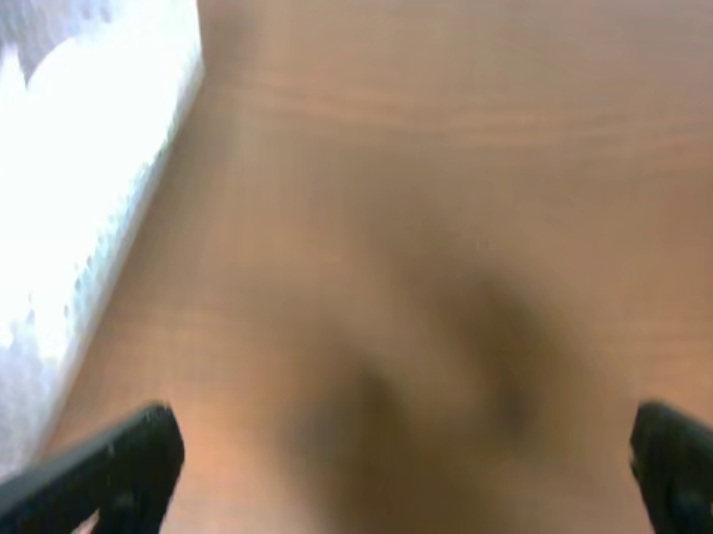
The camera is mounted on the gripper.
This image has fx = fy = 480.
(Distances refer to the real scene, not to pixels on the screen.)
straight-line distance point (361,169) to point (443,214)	2.4 in.
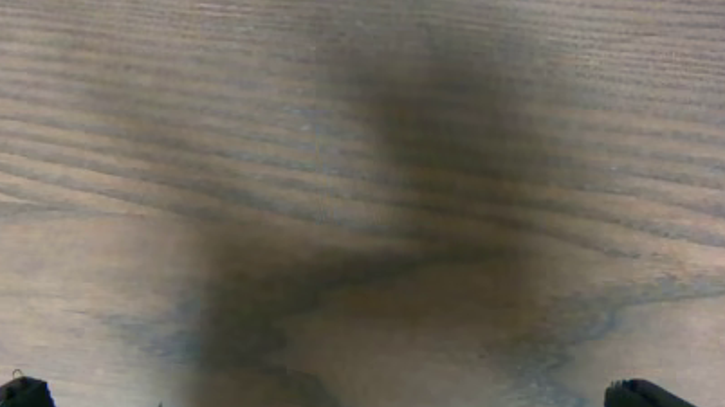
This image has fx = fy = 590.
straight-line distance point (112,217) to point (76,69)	2.4 in.
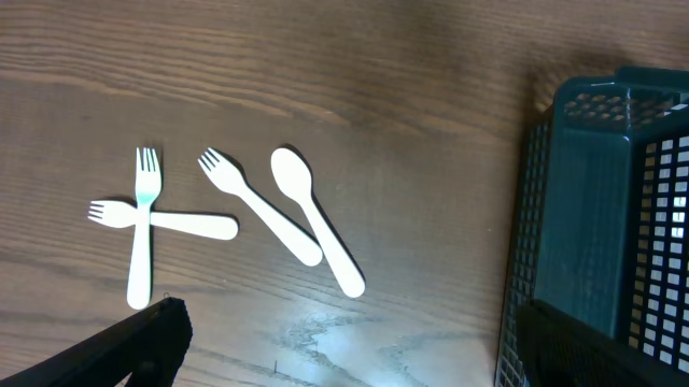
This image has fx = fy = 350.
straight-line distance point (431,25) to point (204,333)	15.2 in.
